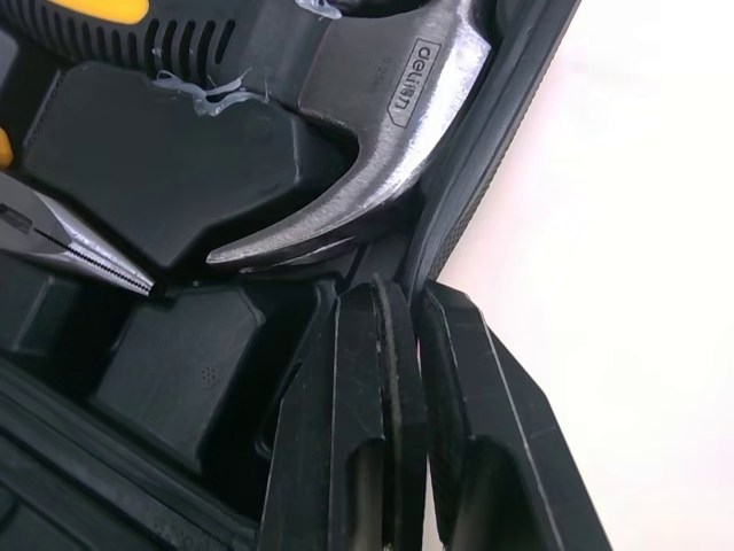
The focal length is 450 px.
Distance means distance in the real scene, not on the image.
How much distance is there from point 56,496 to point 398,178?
0.097 metres

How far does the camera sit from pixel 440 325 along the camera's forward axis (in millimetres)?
75

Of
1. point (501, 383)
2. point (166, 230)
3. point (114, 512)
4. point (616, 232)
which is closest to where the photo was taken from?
point (501, 383)

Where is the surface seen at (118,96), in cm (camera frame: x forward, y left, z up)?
(12.0, 6.6, 4.8)

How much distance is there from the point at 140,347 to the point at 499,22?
11.0 centimetres

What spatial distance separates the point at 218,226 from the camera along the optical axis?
0.105 metres

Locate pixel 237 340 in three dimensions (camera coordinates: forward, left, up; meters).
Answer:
(0.095, 0.027, -0.014)

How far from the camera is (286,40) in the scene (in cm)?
10.9

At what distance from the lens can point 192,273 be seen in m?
0.110

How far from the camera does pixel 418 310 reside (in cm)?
8.9

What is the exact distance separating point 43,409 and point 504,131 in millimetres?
118

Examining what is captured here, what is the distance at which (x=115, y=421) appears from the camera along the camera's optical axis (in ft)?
0.328

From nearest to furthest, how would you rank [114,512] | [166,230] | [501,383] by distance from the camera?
1. [501,383]
2. [114,512]
3. [166,230]

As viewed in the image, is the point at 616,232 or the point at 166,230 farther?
the point at 616,232

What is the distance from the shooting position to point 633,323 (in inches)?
4.82

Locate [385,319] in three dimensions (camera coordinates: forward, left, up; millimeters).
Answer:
(76, -3, -7)

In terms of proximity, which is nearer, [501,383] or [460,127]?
[501,383]

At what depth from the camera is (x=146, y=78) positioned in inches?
4.66

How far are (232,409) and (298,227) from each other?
0.136 feet

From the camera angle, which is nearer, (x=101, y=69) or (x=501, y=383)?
(x=501, y=383)

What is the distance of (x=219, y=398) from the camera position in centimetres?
9.5

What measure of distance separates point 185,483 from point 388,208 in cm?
7.0

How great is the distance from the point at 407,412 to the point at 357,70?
78mm
